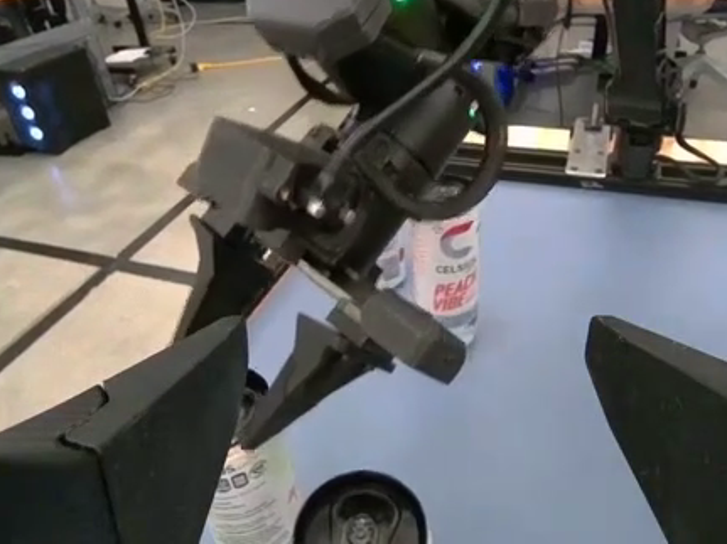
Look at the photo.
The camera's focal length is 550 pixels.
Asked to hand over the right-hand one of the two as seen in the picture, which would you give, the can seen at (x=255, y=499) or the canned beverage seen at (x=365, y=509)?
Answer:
the canned beverage
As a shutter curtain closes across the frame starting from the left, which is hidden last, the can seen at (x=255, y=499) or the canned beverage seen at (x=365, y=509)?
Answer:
the canned beverage
